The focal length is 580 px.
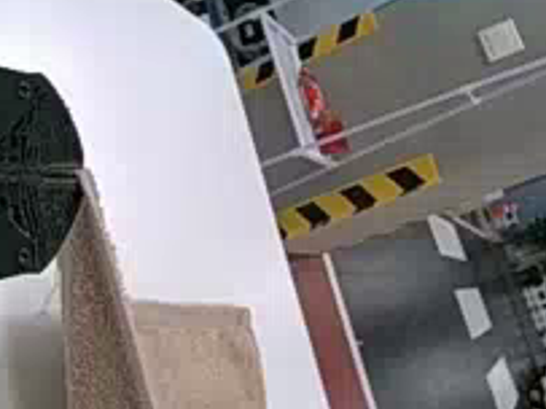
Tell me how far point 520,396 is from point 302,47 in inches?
274.69

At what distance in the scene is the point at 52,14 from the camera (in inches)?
16.00

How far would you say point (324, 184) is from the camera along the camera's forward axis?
2186 mm

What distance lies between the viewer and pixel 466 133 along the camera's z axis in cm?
198.7

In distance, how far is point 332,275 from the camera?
3183 millimetres

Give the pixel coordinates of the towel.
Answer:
(111, 364)

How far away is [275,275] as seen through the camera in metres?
0.57

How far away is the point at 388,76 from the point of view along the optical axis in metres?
2.14

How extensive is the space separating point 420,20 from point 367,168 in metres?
0.59

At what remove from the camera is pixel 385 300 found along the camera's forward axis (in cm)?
392.6

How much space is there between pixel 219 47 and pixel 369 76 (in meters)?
1.62

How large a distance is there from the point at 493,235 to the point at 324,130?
11598mm

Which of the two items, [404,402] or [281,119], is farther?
[404,402]

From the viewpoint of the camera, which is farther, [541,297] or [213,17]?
[541,297]

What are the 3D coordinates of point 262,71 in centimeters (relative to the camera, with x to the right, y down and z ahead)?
(-4.5, -54.9, 237.2)

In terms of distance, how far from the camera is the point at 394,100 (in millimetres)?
2122

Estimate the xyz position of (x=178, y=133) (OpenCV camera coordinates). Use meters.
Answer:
(-0.082, -0.062, 0.506)

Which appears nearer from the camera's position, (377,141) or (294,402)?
(294,402)
